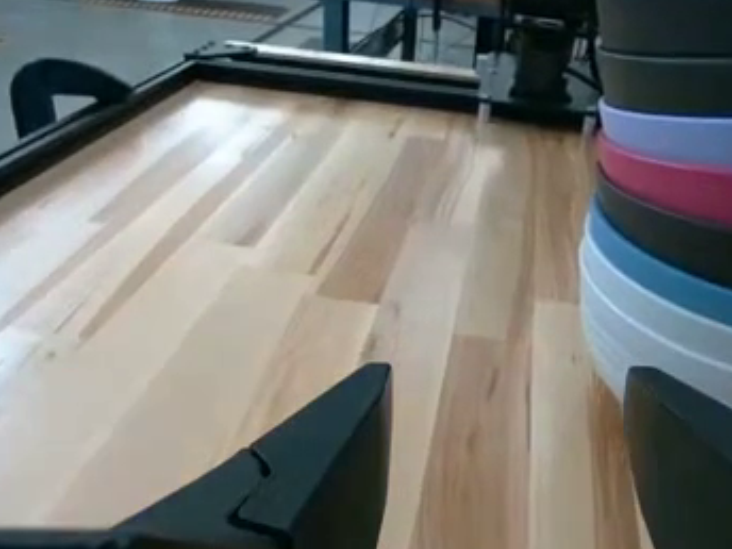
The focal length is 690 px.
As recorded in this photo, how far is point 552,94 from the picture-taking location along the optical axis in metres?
0.70

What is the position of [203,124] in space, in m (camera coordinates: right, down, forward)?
(-0.143, -0.135, 0.644)

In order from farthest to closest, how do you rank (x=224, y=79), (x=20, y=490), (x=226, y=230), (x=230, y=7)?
(x=230, y=7)
(x=224, y=79)
(x=226, y=230)
(x=20, y=490)

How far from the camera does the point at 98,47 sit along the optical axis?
151.07 inches

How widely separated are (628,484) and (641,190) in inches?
5.09

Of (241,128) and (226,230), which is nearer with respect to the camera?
(226,230)

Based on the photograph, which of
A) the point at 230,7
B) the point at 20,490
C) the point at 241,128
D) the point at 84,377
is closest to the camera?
the point at 20,490

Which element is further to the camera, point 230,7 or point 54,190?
point 230,7

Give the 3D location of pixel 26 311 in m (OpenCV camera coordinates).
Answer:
(-0.175, 0.020, 0.383)

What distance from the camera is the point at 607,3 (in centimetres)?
21.9

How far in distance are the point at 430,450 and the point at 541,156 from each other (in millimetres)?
389

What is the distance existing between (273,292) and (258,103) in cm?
35.1

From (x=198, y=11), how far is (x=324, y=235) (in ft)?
15.68

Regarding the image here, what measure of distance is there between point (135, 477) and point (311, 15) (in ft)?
15.51

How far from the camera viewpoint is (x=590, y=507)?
270 millimetres

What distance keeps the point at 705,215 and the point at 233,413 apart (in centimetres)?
21.4

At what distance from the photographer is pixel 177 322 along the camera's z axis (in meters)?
0.38

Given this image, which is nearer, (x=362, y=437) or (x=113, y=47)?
(x=362, y=437)

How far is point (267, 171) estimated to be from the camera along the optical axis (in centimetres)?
55.8

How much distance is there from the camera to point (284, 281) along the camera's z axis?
415 mm

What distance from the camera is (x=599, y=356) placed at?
27.5 centimetres

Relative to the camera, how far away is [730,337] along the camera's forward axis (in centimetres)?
21.4

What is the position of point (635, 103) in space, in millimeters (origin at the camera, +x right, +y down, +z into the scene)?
(90, -57, 221)
